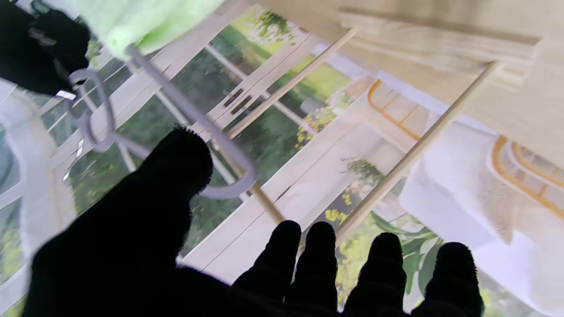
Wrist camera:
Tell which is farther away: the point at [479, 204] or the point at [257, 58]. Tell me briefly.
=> The more distant is the point at [257, 58].
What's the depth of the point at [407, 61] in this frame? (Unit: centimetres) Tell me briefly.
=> Around 45.2 cm.
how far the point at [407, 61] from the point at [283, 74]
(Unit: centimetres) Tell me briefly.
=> Just about 32.4 cm.
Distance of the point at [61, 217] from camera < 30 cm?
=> no
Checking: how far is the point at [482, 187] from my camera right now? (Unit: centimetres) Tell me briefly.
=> I'd say 45.7 cm.
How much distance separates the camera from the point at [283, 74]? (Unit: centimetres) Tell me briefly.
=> Around 66.7 cm.
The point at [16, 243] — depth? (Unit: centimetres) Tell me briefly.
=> Roughly 63.7 cm from the viewpoint.
